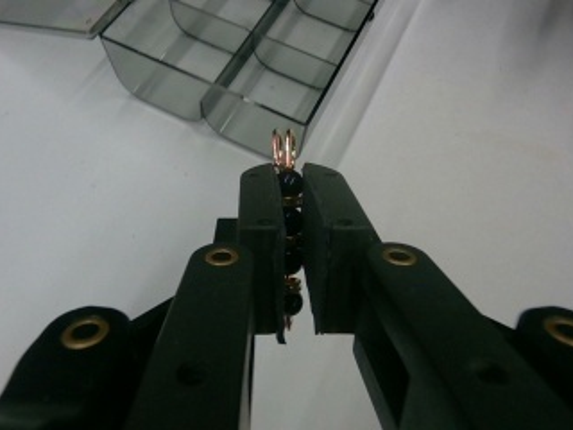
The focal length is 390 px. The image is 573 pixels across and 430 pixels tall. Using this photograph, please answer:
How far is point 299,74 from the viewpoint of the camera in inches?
9.67

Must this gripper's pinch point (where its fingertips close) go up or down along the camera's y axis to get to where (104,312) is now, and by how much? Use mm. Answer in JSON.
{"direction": "down", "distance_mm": 21}

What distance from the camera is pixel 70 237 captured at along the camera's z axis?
0.664 ft

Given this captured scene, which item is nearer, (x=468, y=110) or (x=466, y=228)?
(x=466, y=228)

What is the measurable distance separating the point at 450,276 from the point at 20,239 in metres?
0.23

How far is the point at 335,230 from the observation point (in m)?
0.08

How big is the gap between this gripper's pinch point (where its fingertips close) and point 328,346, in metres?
0.11

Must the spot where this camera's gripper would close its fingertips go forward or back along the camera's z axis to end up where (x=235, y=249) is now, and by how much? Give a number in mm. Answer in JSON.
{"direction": "back", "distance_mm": 29}

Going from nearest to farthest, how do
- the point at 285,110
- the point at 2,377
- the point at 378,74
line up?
the point at 2,377 → the point at 285,110 → the point at 378,74

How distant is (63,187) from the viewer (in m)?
0.21

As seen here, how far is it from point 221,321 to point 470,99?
0.854ft

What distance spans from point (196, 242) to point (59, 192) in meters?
0.08

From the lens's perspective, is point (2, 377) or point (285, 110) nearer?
point (2, 377)

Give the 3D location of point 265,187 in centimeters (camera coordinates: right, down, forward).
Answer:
(-0.6, -0.7, 10.2)

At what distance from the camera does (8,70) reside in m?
0.24

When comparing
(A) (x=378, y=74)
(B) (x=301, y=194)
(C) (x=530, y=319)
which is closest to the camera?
(C) (x=530, y=319)

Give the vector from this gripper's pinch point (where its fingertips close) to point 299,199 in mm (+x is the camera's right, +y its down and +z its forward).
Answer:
(6, 0, 8)

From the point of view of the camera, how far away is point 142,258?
202 millimetres

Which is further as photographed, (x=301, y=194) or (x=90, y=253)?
(x=90, y=253)

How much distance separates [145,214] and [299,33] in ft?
0.54

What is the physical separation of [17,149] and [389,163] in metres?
0.22

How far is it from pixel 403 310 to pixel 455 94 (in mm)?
242

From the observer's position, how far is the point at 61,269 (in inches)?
7.69

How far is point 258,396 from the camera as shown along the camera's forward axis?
0.596 ft

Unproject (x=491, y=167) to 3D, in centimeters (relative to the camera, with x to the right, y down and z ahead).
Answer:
(12.5, -2.9, 24.5)

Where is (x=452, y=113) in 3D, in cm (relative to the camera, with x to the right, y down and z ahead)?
(10.7, -6.6, 25.8)

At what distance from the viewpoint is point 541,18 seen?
0.30 meters
